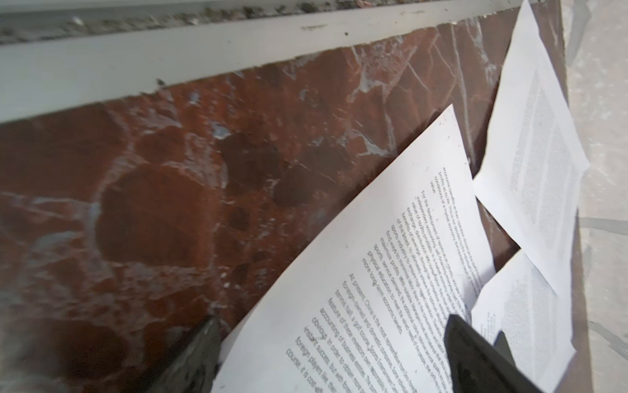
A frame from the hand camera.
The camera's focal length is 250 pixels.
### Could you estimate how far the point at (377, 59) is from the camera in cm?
13.9 centimeters

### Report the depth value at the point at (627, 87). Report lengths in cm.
30.8 centimeters

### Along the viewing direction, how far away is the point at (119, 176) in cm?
8.5 centimeters

